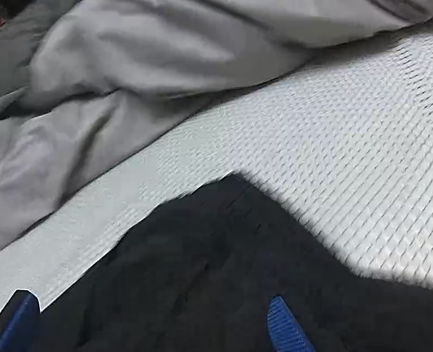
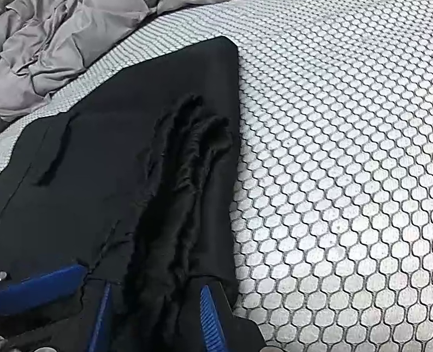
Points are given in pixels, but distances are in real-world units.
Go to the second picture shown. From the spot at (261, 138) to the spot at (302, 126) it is 30 mm.
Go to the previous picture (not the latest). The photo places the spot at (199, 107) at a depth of 448 mm.
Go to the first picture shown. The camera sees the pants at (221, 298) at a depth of 227 mm.
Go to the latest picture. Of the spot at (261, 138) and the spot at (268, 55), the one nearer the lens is the spot at (261, 138).
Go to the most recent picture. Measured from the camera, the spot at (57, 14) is 589 mm away.
